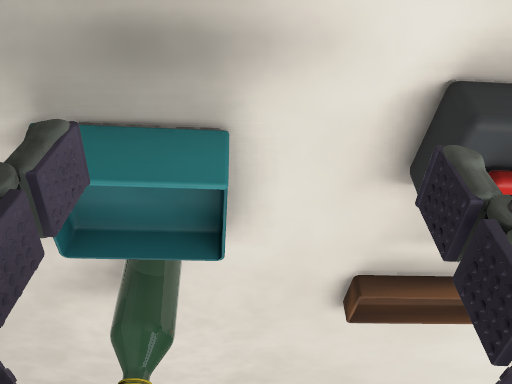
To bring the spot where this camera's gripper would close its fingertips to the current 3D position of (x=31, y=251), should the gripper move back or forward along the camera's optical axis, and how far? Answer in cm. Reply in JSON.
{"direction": "back", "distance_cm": 3.1}

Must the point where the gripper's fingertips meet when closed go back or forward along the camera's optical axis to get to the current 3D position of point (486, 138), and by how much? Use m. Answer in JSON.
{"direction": "forward", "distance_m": 0.135}

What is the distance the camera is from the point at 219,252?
0.39 meters

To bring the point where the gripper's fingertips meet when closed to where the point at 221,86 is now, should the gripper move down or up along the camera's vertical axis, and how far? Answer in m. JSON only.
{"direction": "up", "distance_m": 0.062}

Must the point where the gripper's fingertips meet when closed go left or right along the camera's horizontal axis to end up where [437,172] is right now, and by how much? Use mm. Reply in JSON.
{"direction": "right", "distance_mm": 54}

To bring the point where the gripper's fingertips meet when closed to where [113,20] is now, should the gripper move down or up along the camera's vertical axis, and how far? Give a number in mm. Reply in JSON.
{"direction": "up", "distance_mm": 93}

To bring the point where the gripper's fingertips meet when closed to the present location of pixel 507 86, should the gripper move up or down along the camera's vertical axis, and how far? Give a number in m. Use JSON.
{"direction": "up", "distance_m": 0.061}

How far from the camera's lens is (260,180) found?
0.37 m

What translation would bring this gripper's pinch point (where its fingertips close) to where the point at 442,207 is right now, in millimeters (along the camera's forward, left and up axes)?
(-14, -53, -14)

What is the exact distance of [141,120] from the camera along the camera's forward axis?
31.9cm

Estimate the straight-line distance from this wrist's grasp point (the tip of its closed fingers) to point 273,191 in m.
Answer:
0.24

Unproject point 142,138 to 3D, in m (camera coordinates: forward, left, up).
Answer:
(0.309, 0.079, 0.037)

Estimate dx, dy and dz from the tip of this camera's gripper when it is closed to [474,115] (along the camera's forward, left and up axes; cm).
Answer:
(13.2, -13.4, 3.8)

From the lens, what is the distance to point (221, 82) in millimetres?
297

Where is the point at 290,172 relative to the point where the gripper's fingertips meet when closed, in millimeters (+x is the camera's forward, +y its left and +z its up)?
(222, -28, 7)

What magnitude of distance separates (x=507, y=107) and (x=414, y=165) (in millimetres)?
82

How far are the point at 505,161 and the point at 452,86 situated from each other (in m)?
0.06

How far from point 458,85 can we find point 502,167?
62 mm

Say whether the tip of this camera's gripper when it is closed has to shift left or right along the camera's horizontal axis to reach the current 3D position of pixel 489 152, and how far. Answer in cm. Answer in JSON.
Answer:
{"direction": "right", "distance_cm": 15.0}

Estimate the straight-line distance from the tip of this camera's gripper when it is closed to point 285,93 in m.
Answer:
0.18
